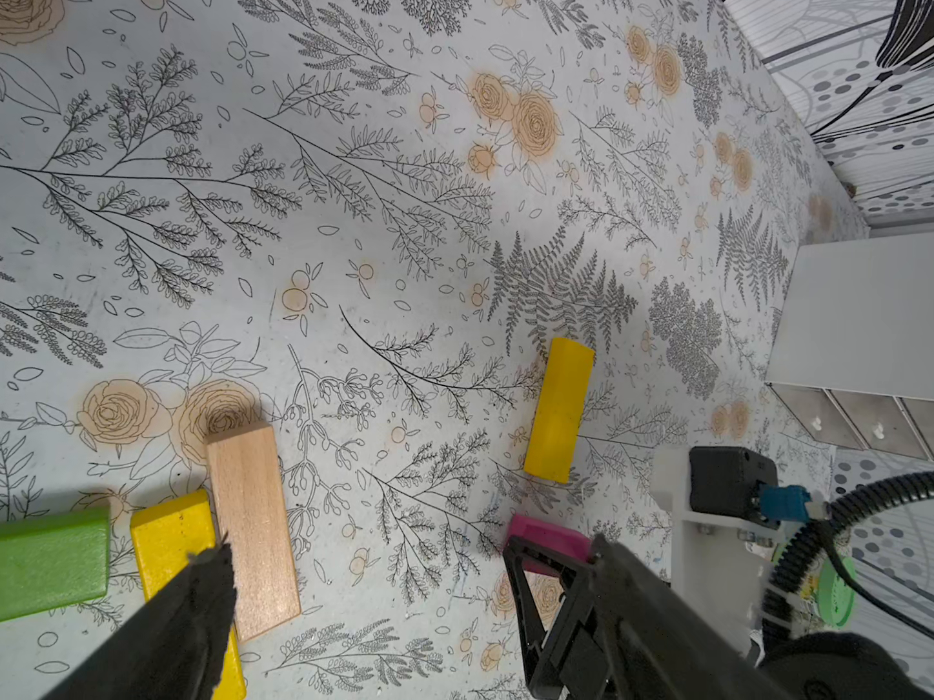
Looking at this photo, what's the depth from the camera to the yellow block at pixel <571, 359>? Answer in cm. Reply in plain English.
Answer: The yellow block at pixel <571, 359> sits about 30.3 centimeters away.
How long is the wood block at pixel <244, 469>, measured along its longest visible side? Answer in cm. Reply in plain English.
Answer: Probably 9.3 centimeters.
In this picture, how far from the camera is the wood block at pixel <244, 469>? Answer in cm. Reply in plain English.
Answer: 20.0 centimeters or so.
